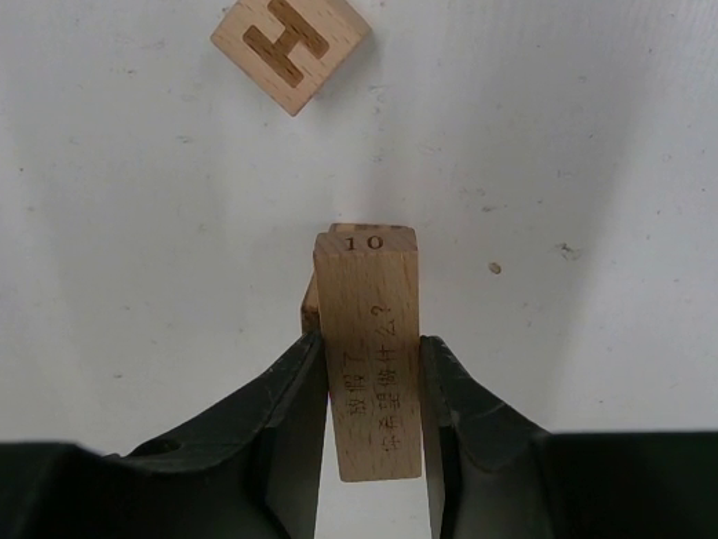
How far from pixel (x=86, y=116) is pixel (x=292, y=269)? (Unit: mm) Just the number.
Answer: 88
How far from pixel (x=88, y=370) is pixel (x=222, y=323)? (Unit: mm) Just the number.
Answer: 71
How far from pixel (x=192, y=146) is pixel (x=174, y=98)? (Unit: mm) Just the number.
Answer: 17
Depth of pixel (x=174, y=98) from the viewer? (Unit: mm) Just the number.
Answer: 185
